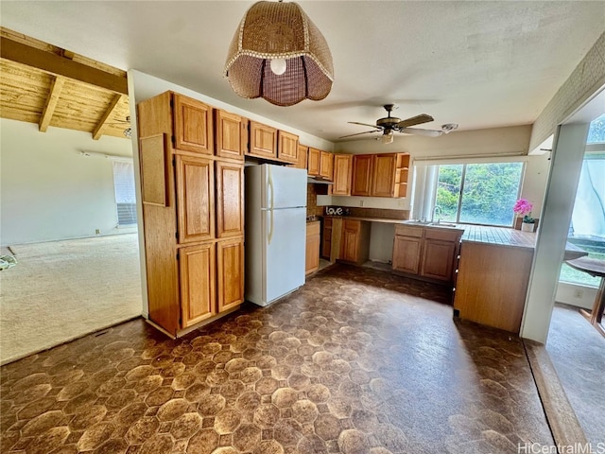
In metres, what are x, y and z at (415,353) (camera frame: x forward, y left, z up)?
(2.25, -1.04, -1.16)

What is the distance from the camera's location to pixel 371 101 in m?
3.00

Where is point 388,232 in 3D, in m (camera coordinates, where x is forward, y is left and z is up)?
(5.08, -1.80, -0.11)

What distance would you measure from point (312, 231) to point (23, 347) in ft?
11.5

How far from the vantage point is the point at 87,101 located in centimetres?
494

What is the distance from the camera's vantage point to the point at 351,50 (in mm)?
1928

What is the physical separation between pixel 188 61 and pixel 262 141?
1069mm

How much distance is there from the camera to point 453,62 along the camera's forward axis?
6.73 ft

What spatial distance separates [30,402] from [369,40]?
3.44 metres

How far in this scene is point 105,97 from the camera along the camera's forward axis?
193 inches

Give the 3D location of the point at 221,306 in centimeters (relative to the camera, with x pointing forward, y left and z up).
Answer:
(275, 91, -90)

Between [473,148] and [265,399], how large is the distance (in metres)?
4.71

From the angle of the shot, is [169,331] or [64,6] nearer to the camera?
[64,6]

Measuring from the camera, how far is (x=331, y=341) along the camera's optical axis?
2400 mm

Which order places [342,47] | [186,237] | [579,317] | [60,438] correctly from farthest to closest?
[579,317] > [186,237] > [342,47] > [60,438]

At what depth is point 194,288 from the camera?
245 centimetres

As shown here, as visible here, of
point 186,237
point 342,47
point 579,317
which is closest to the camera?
point 342,47

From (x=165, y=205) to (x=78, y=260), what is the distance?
3.87m

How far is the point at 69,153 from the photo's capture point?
237 inches

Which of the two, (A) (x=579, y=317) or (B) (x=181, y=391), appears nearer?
(B) (x=181, y=391)

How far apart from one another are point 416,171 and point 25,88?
23.6ft

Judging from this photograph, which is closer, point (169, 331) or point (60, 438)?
point (60, 438)

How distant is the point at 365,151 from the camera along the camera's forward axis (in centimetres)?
515
